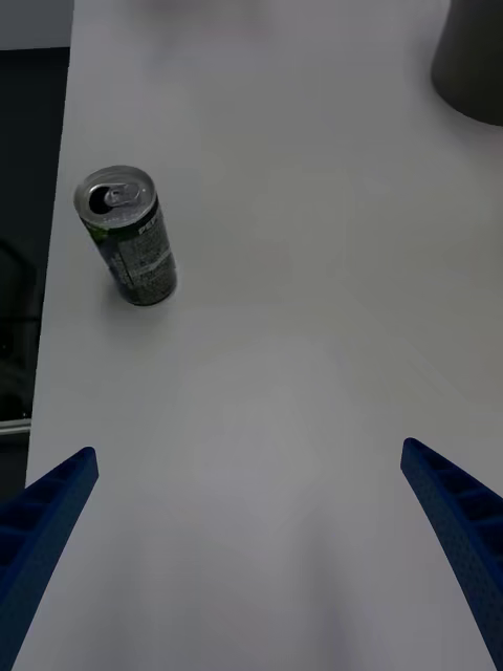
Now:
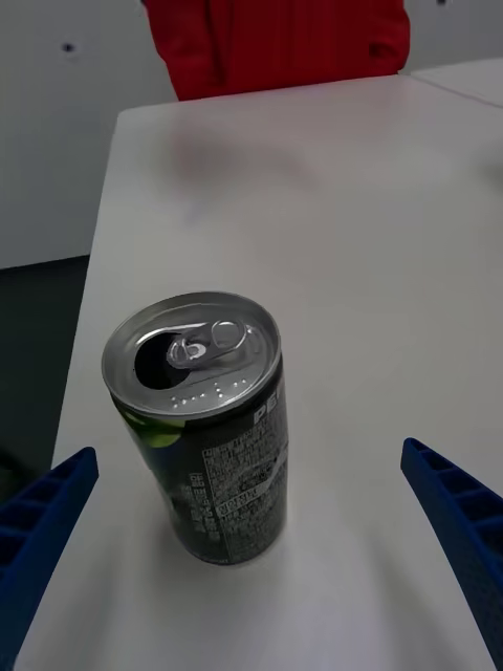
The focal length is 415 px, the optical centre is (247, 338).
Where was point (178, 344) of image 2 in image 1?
[109, 193]
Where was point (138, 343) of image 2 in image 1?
[90, 191]
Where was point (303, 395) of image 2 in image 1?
[200, 225]
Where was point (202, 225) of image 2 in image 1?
[156, 74]
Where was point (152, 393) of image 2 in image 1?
[95, 215]
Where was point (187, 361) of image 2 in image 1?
[112, 202]
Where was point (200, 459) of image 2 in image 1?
[117, 247]
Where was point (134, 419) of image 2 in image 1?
[89, 227]
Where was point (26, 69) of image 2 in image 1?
out of view
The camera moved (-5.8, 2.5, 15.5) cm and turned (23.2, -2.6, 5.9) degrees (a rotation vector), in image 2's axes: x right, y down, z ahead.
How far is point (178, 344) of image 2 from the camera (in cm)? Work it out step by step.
Match in image 1: (109, 193)
Lens distortion: small
Corrected for the turn = (109, 193) rotated by (-23.2, 2.6, -5.9) degrees = (131, 380)
Shift in x = 131 - 178 = -47 px
Pixels from centre = 131 - 247 = -116 px
Depth = (focal length * move right - pixels from centre * move ahead) / shift = (415 * (-5.8) - (-116) * 15.5) / (-47) = (-2407 - (-1798)) / (-47) = -609 / (-47) = 13.0 cm
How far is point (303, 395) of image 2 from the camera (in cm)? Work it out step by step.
Match in image 1: (200, 225)
Lens distortion: small
Corrected for the turn = (200, 225) rotated by (-23.2, 2.6, -5.9) degrees = (218, 400)
Shift in x = 218 - 303 = -85 px
Pixels from centre = 218 - 247 = -29 px
Depth = (focal length * move right - pixels from centre * move ahead) / shift = (415 * (-5.8) - (-29) * 15.5) / (-85) = (-2407 - (-449.5)) / (-85) = -1957.5 / (-85) = 23.0 cm
